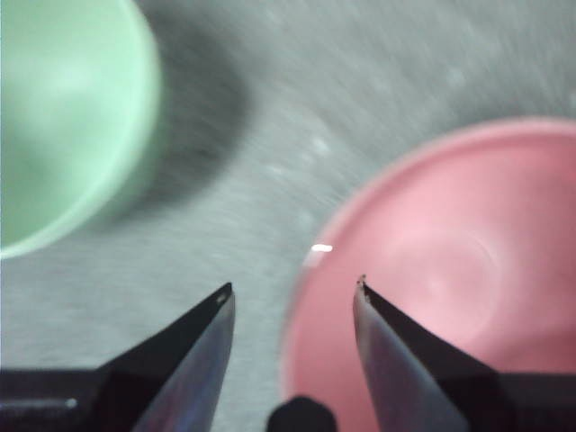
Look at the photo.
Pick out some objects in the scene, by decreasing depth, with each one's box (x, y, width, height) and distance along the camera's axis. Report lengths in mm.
1. green bowl: [0, 0, 162, 258]; 247 mm
2. pink bowl: [282, 119, 294, 313]; 211 mm

